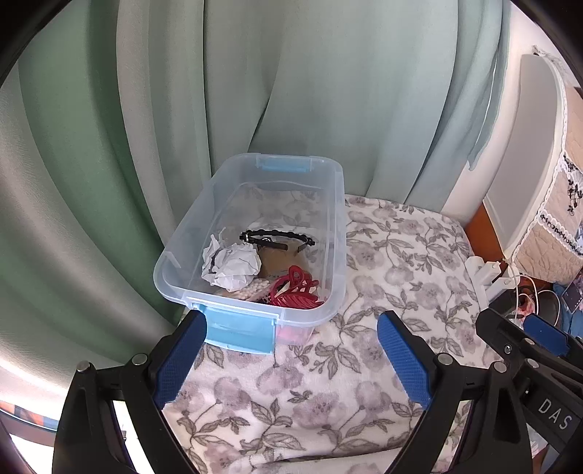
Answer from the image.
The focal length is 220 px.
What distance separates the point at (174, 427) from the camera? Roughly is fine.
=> I'd say 22cm.
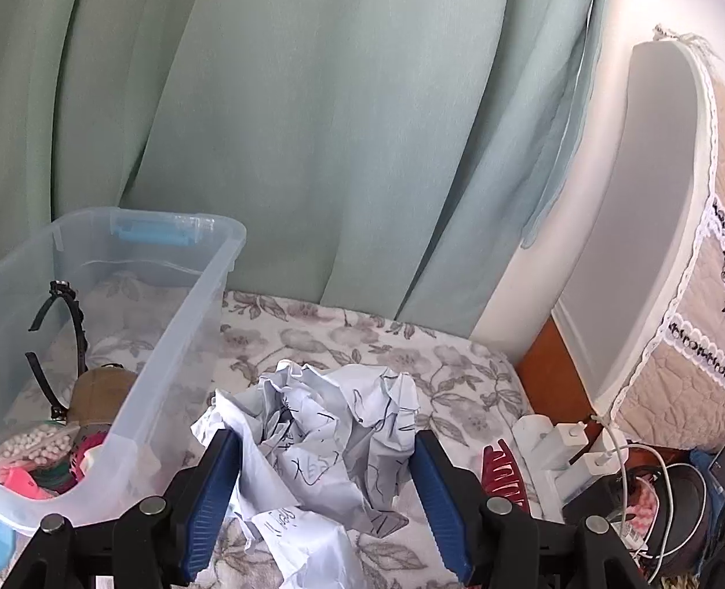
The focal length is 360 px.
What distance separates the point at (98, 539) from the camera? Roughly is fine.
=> I'd say 5cm.
